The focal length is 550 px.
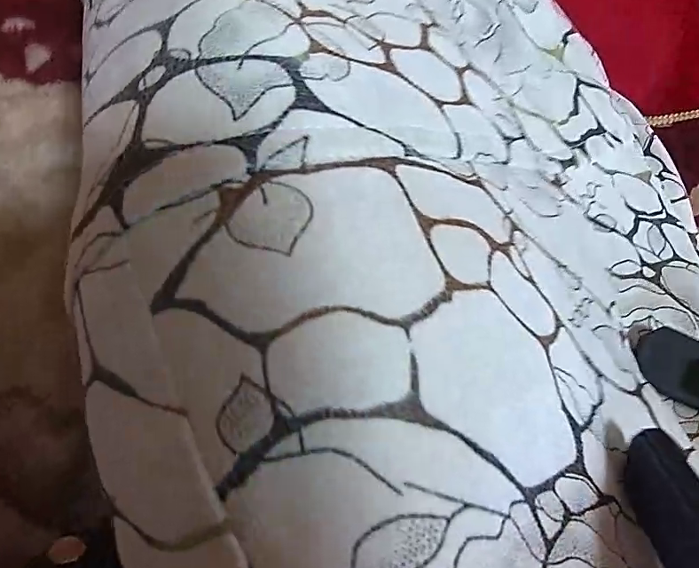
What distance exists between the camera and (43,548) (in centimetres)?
10.8

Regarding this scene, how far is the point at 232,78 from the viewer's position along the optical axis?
102mm

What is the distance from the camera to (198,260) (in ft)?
0.286

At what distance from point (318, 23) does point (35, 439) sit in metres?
0.124

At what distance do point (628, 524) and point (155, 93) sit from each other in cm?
13.0

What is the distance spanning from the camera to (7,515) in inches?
4.23

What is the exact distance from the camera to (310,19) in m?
0.116

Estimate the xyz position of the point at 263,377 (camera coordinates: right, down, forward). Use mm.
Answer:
(-13, 14, 80)

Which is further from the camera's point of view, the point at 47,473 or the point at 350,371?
the point at 47,473

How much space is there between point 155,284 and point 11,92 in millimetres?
138

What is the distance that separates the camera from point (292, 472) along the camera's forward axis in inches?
2.98

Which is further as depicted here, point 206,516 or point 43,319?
point 43,319

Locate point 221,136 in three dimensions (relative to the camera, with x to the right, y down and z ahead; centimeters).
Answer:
(-2.4, -2.7, 9.7)

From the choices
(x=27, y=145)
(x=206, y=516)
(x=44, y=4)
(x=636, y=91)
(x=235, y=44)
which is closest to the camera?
(x=206, y=516)

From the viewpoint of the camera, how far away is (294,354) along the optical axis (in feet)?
0.268

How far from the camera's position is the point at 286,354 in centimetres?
8.2

